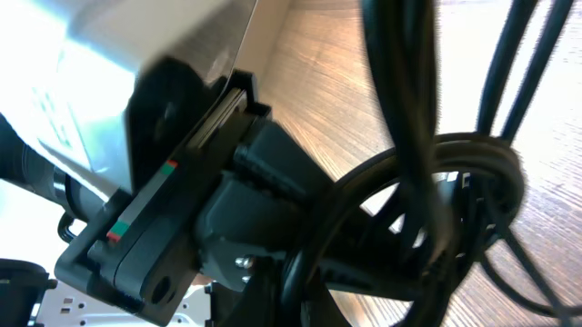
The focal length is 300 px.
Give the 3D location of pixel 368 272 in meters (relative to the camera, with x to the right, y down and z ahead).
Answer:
(0.026, 0.035, 0.095)

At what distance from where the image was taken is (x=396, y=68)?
5.7cm

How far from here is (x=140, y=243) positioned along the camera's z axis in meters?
0.080

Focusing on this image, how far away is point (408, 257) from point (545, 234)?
0.221 metres

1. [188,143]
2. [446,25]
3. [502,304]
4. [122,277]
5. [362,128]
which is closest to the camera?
[122,277]

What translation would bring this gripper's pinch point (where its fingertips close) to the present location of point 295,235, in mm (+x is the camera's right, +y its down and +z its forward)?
(2, -12, -4)

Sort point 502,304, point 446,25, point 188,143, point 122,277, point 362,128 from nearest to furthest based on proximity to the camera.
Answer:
point 122,277 < point 188,143 < point 502,304 < point 446,25 < point 362,128

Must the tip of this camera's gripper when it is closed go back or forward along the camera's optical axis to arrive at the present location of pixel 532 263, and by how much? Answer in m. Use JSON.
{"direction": "forward", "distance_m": 0.141}

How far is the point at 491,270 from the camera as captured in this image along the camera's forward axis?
258 mm

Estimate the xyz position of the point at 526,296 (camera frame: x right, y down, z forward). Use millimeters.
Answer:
(198, 111, 242)

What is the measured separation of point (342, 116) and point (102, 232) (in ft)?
1.480

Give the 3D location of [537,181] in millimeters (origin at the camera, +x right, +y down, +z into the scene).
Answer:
(214, 16, 250)

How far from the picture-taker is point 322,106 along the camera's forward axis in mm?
558

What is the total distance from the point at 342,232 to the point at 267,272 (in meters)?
0.032

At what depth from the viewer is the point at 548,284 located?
231 mm

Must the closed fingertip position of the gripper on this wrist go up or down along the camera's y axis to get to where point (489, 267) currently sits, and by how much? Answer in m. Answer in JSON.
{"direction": "down", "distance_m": 0.058}

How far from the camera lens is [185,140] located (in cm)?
10.1

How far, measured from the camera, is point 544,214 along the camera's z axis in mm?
242

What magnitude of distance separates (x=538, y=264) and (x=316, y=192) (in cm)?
25.2

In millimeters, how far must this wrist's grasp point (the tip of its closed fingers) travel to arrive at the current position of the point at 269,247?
13

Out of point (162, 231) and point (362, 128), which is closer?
point (162, 231)

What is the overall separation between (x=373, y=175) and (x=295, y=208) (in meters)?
0.027

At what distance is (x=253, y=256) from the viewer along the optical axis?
0.089 meters

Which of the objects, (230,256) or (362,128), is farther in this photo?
(362,128)

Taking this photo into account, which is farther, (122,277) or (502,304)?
(502,304)

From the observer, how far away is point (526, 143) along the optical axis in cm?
26.2

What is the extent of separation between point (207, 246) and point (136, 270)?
20mm
